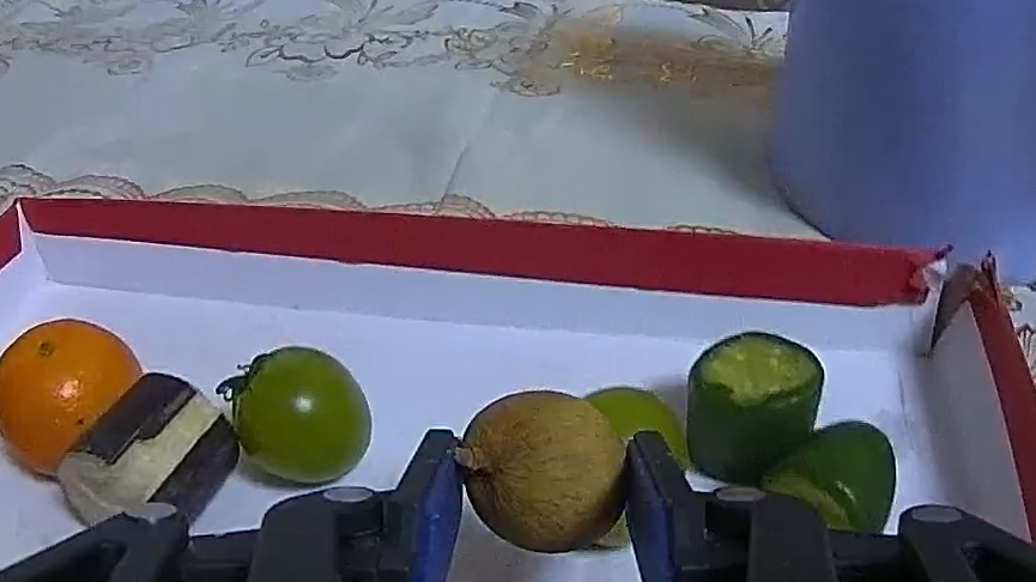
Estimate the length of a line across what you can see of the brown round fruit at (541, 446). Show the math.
Physical span ≈ 2.5 cm
Opposite edges: (541, 390), (541, 551)
Apparent span = 551 - 390 = 161 px
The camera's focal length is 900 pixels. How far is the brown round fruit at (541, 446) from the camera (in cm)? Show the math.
Depth = focal length · physical span / apparent span = 900 · 2.5 / 161 = 14.0 cm
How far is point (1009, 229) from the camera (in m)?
0.285
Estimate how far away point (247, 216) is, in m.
0.275
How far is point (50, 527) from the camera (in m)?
0.201
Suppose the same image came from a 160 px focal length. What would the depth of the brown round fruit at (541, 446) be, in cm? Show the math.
Depth = focal length · physical span / apparent span = 160 · 2.5 / 161 = 2.5 cm
